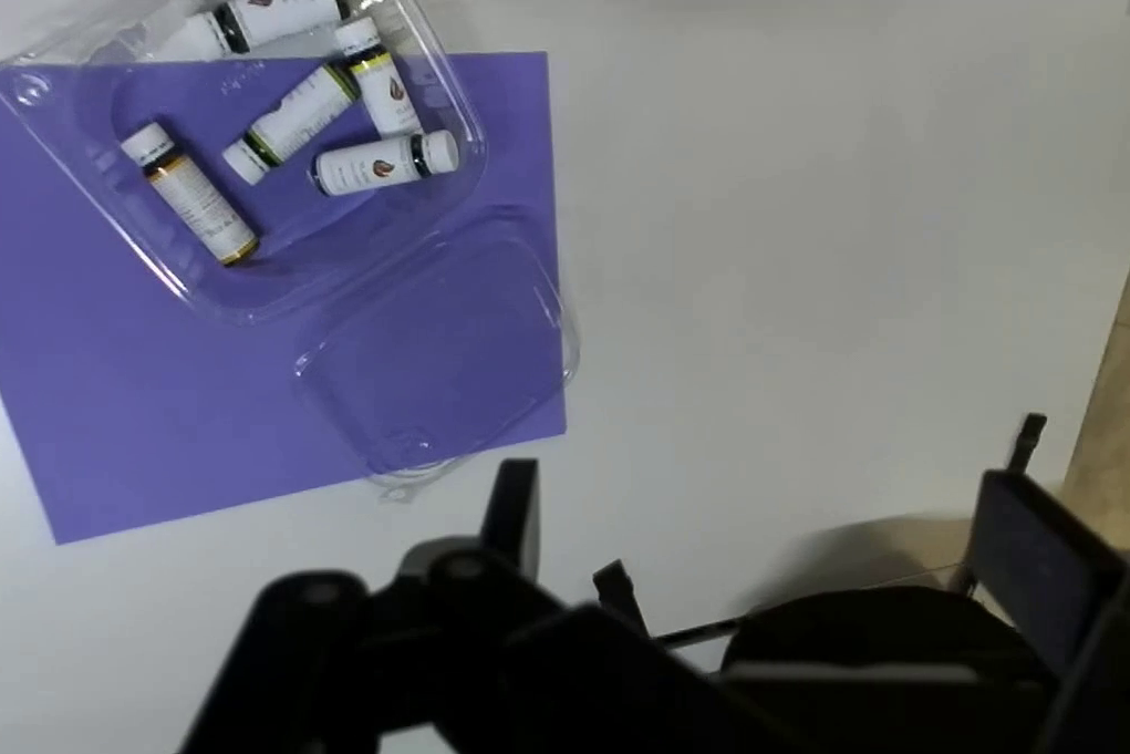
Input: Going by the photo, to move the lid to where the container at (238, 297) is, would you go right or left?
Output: left
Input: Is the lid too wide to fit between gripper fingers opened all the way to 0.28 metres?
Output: no
